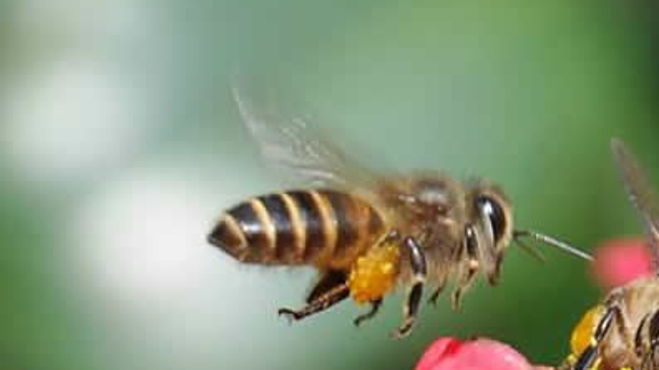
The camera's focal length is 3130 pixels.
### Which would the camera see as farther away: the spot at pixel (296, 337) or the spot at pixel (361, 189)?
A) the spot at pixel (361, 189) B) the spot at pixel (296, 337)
B) the spot at pixel (296, 337)

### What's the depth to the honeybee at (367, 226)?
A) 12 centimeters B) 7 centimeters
A) 12 centimeters

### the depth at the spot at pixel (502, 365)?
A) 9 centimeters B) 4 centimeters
A) 9 centimeters

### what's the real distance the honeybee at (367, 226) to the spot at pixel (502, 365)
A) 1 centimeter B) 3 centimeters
B) 3 centimeters

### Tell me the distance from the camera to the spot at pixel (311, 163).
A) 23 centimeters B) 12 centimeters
B) 12 centimeters

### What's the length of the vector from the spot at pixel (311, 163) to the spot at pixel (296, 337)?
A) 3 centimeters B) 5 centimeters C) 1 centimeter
B) 5 centimeters

